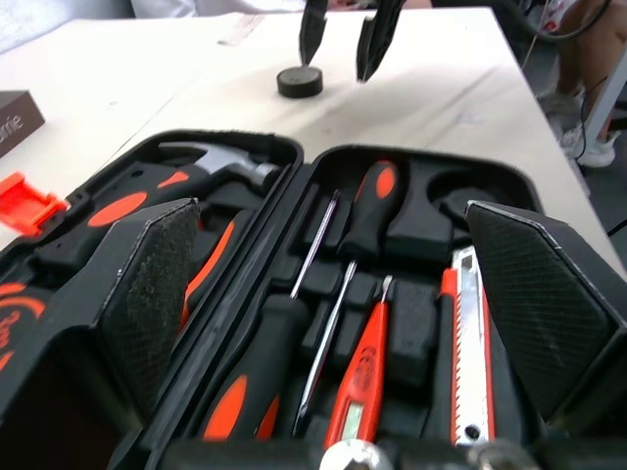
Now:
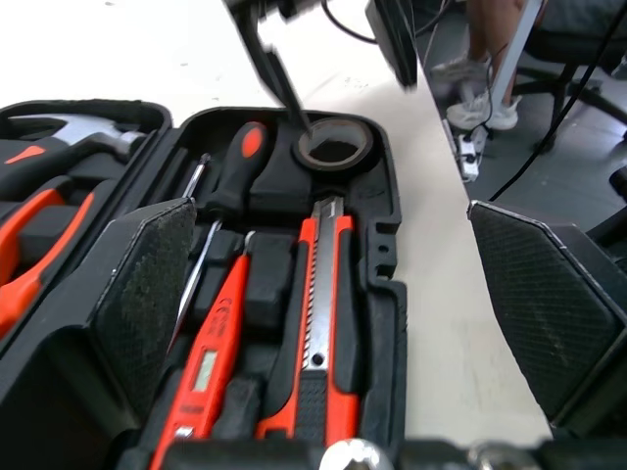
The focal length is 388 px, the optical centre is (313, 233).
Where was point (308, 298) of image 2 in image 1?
[456, 358]
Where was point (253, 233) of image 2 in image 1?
[391, 279]
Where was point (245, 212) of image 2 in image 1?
[381, 256]
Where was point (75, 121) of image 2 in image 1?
[214, 151]
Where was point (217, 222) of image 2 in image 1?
[353, 264]
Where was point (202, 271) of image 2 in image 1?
[340, 314]
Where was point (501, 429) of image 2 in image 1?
out of view
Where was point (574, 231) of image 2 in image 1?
on the gripper
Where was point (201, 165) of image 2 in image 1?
[333, 202]
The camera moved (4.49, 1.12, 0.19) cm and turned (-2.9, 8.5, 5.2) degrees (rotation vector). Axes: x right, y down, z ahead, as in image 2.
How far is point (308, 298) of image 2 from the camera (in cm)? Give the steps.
Same point in image 1: (456, 358)
Lens distortion: small
Corrected for the turn = (456, 358) rotated by (2.9, -8.5, -5.2) degrees = (401, 322)
Parallax in x = 401 - 308 = 93 px
Pixels from centre = 401 - 313 = 88 px
Depth = (focal length * move right - pixels from centre * move ahead) / parallax = (388 * 4.49 - 88 * 0.19) / 93 = (1742.12 - 16.72) / 93 = 1725.4 / 93 = 18.6 cm
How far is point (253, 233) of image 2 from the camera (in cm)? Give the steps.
Same point in image 1: (391, 279)
Lens distortion: small
Corrected for the turn = (391, 279) rotated by (2.9, -8.5, -5.2) degrees = (335, 254)
Parallax in x = 335 - 253 = 82 px
Pixels from centre = 335 - 313 = 22 px
Depth = (focal length * move right - pixels from centre * move ahead) / parallax = (388 * 4.49 - 22 * 0.19) / 82 = (1742.12 - 4.18) / 82 = 1737.94 / 82 = 21.2 cm
